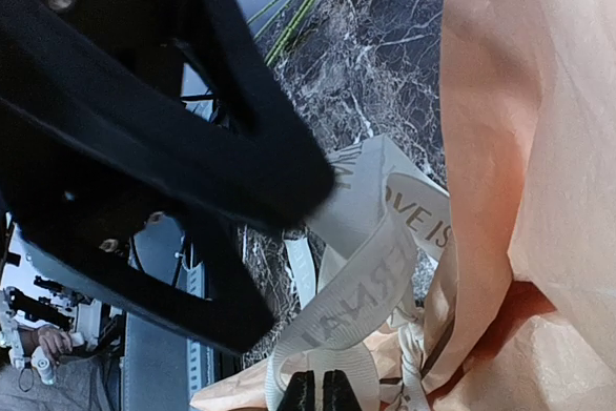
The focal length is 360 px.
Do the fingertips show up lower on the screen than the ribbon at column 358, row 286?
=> Yes.
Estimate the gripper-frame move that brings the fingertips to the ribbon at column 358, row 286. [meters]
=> 0.011 meters to the right / 0.025 meters up / 0.015 meters forward.
